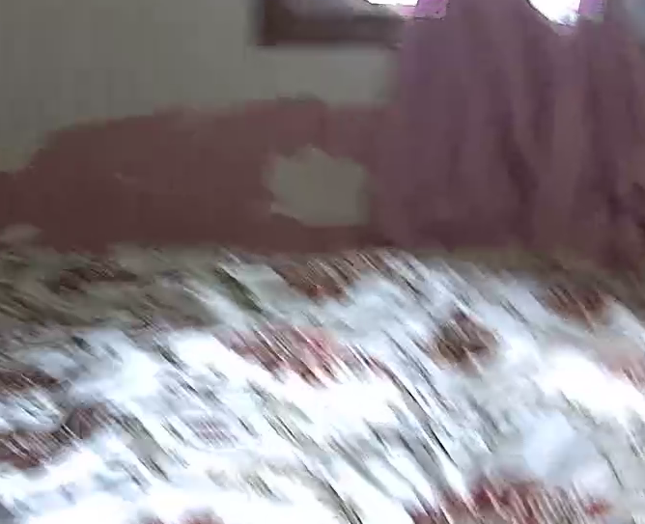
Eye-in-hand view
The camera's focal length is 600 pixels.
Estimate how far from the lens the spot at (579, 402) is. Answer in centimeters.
Estimated at 56.9cm.

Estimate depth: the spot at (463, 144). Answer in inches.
48.4in from the camera.

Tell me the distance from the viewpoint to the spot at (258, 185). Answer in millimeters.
It's about 1341mm away.

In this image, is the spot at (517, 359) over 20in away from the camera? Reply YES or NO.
YES.

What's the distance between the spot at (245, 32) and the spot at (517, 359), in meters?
Estimated: 0.928m.

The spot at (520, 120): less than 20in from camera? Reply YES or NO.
NO.

